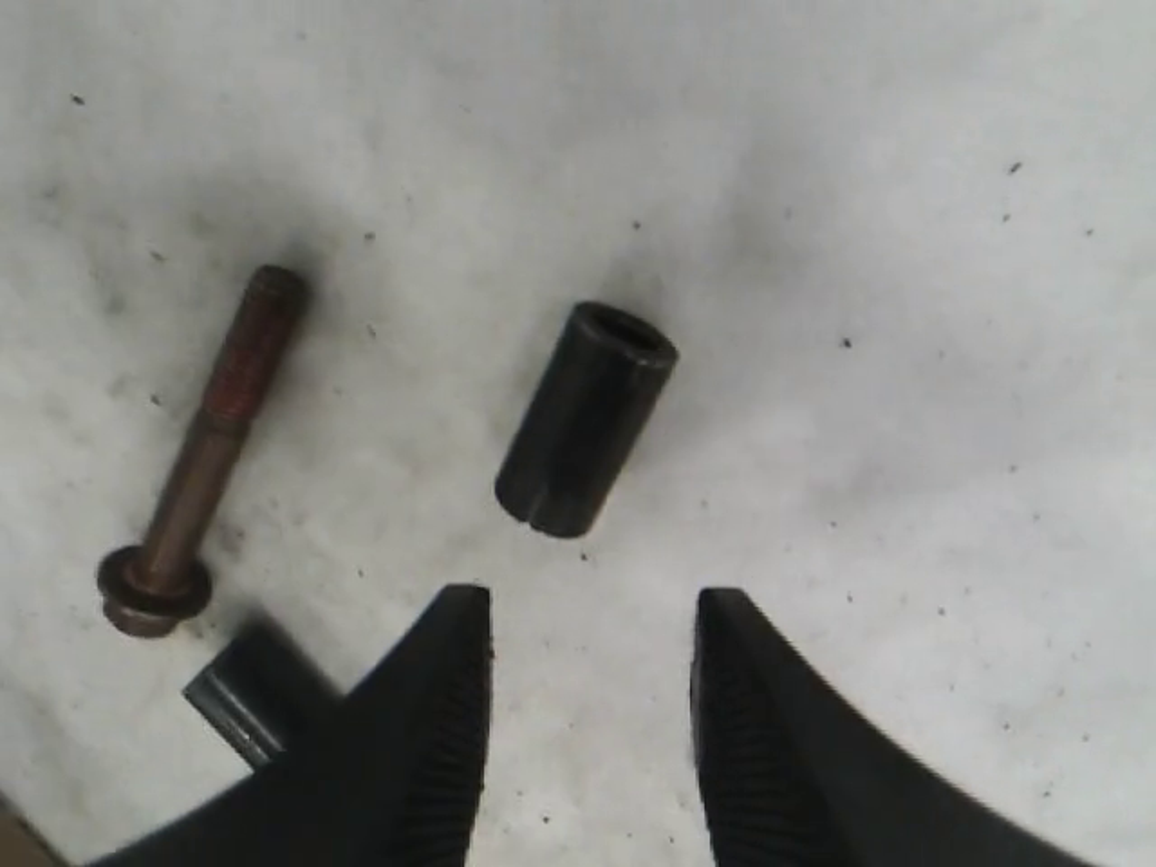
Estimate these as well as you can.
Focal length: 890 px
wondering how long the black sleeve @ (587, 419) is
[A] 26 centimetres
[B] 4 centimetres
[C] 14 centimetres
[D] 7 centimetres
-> [B]
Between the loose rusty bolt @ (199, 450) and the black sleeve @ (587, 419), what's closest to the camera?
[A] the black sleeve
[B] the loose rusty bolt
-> [A]
